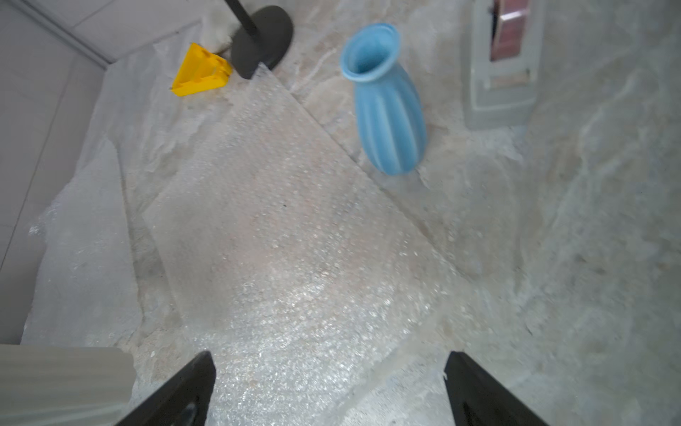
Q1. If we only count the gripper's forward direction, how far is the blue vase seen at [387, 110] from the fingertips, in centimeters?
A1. Close to 15cm.

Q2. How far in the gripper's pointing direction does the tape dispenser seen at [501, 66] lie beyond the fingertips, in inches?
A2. Close to 7in.

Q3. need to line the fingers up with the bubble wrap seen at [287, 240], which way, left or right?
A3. Hmm, left.

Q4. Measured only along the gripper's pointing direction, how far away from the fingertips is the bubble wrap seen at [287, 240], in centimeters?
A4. Close to 20cm.

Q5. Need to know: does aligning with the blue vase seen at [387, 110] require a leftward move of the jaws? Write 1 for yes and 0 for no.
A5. 0

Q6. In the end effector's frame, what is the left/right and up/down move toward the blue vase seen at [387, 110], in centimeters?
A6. It's 5cm to the right and 8cm up.

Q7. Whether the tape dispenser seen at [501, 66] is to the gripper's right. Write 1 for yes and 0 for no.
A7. 1

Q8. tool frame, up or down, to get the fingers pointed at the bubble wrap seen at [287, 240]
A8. It's down in the gripper's frame.

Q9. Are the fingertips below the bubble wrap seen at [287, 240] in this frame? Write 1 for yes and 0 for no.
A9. 1.

